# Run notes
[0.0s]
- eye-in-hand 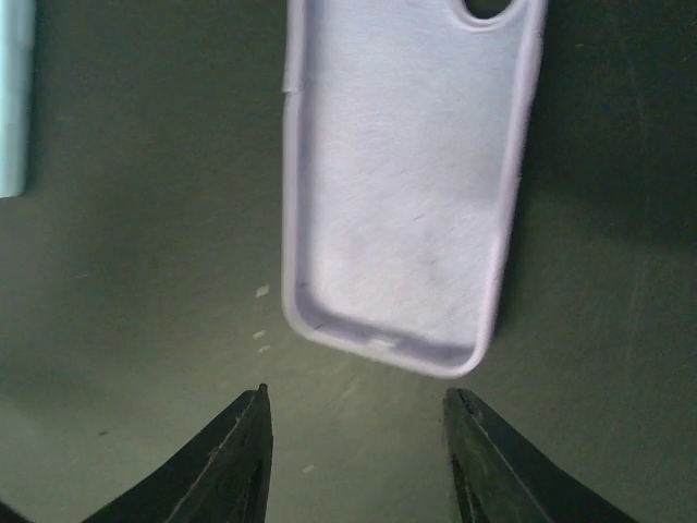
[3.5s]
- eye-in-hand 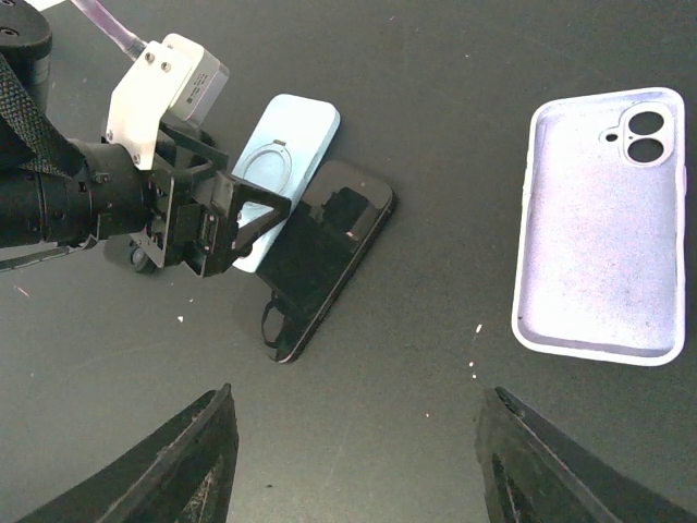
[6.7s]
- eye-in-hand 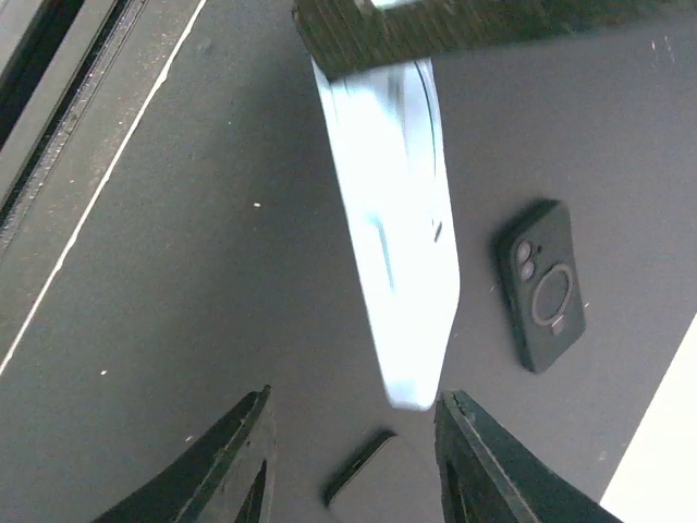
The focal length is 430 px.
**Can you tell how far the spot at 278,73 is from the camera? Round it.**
approx. 21cm

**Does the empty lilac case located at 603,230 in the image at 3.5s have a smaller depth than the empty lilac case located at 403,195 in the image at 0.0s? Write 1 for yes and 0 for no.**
0

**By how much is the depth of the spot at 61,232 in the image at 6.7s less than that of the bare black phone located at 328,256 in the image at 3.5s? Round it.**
13cm

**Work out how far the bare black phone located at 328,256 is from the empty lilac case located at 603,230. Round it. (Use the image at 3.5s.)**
approx. 17cm

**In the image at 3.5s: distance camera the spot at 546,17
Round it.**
approx. 29cm

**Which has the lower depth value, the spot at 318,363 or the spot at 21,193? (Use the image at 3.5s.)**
the spot at 21,193

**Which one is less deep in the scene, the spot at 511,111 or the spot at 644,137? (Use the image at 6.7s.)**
the spot at 511,111

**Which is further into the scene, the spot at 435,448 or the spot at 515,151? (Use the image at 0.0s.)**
the spot at 435,448

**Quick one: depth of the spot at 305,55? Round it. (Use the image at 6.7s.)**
approx. 21cm

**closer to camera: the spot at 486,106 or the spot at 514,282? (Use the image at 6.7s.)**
the spot at 486,106

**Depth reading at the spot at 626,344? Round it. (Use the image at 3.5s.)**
approx. 21cm

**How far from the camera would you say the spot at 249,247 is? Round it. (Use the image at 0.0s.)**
approx. 18cm

